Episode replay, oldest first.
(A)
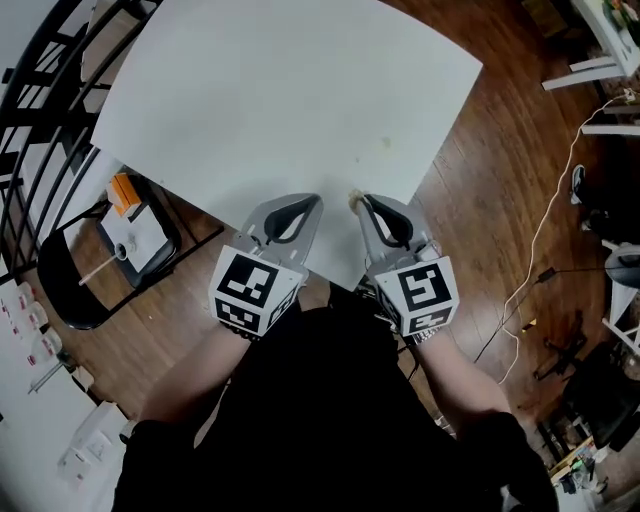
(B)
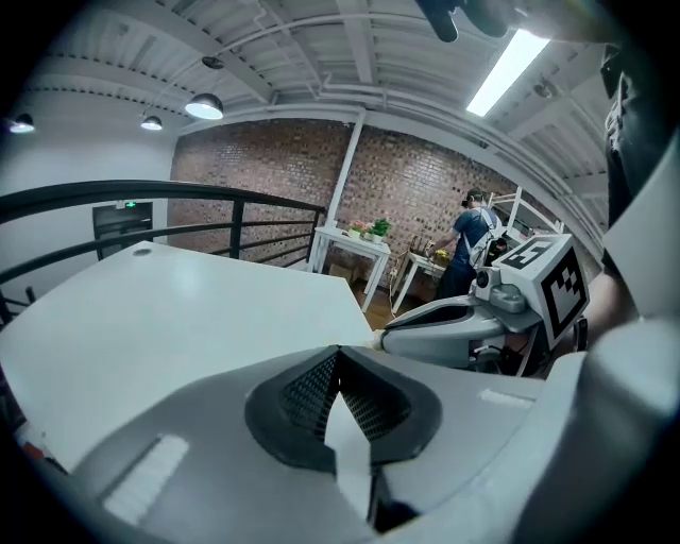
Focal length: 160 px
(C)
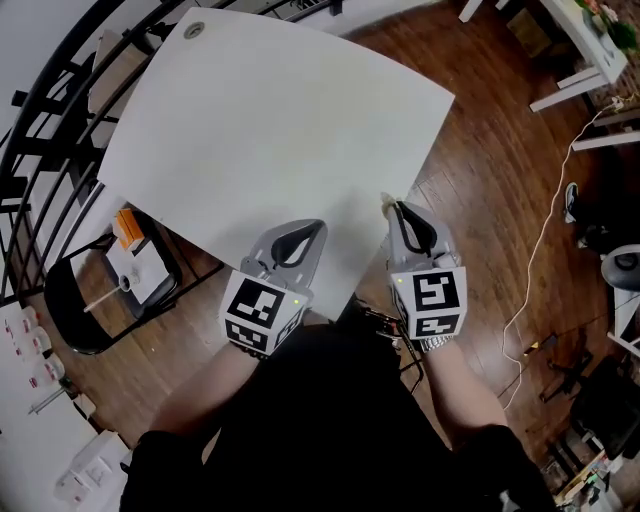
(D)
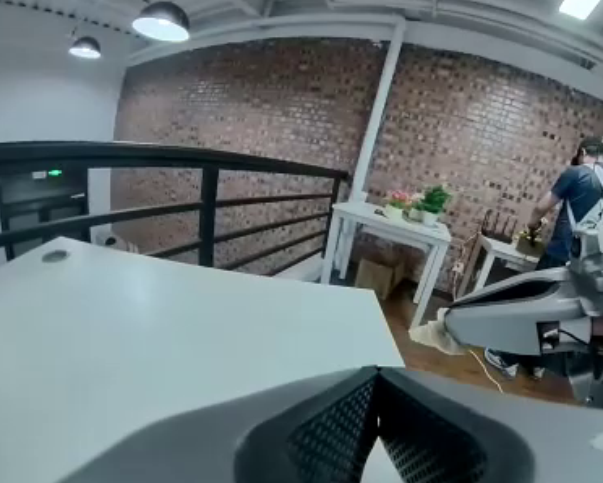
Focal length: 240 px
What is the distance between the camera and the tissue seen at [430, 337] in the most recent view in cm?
17 centimetres

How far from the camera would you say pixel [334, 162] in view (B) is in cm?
218 centimetres

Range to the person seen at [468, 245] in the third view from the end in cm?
118 centimetres

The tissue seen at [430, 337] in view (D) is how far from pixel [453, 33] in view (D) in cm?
279 centimetres

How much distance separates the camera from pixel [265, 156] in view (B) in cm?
237 centimetres

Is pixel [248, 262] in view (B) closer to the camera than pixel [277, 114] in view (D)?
yes

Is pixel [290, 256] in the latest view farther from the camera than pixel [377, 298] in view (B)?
yes

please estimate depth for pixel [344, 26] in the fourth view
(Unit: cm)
213 centimetres

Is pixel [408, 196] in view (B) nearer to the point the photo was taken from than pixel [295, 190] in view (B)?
yes

